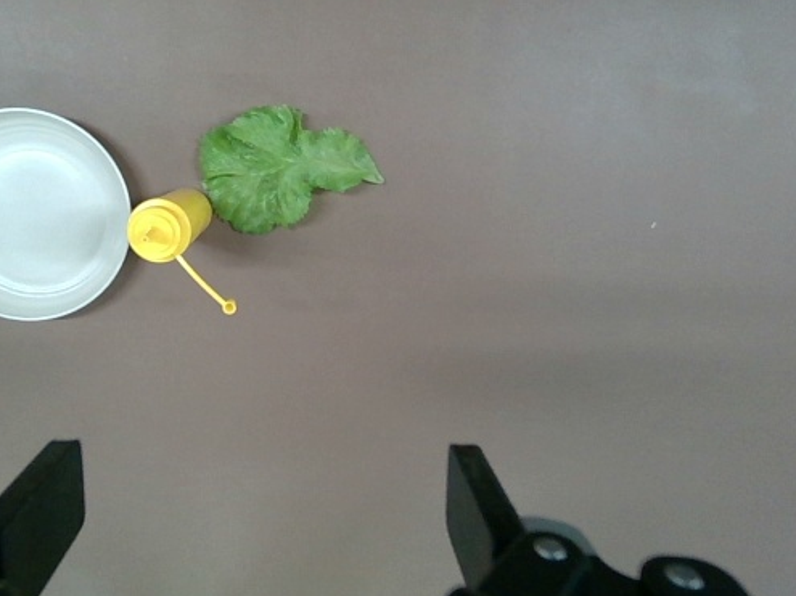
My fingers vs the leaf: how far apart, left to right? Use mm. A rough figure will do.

30 mm to the left

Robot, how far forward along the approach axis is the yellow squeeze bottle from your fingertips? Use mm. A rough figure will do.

about 293 mm

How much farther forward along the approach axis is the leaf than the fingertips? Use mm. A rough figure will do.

about 432 mm

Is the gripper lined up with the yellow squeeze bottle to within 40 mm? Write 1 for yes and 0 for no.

0

